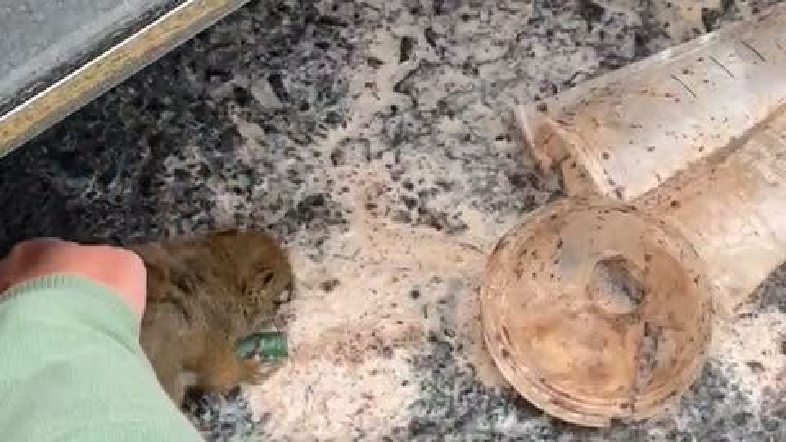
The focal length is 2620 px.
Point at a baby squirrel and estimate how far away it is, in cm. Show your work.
Location: (210, 306)
Opposite edges: (171, 396), (244, 233)
Size in pixels = √((244 - 171)² + (396 - 233)²) = 179 px
True size ≈ 8.7 cm
Distance from the camera = focal length × true size / size in pixels = 2620 × 8.7 / 179 = 127.3 cm
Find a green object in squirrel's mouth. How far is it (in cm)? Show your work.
Location: (264, 346)
Opposite edges: (236, 347), (289, 346)
Size in pixels = √((289 - 236)² + (347 - 346)²) = 53 px
True size ≈ 2.6 cm
Distance from the camera = focal length × true size / size in pixels = 2620 × 2.6 / 53 = 128.5 cm
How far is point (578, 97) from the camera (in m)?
1.33
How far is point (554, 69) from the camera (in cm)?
134.6
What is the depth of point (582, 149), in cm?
130.5
